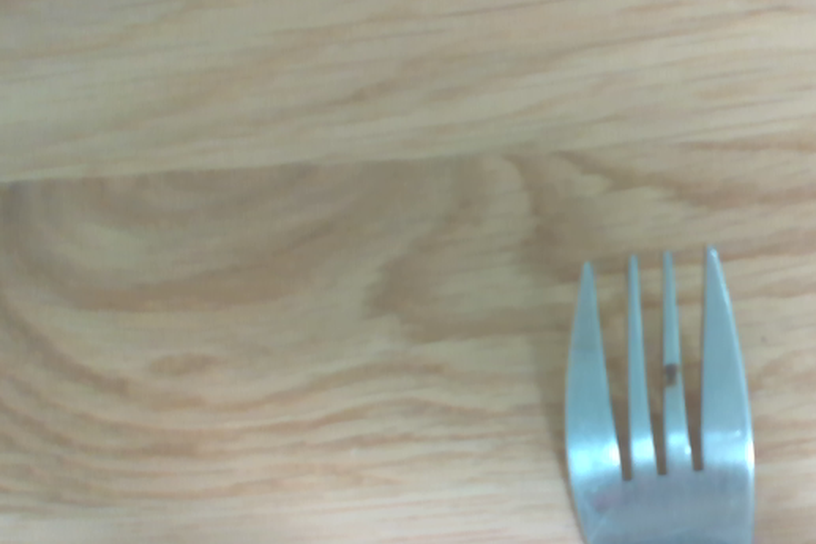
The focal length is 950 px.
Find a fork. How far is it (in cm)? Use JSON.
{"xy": [668, 535], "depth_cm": 14.3}
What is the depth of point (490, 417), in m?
0.145
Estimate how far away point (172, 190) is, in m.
0.145
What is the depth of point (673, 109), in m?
0.147
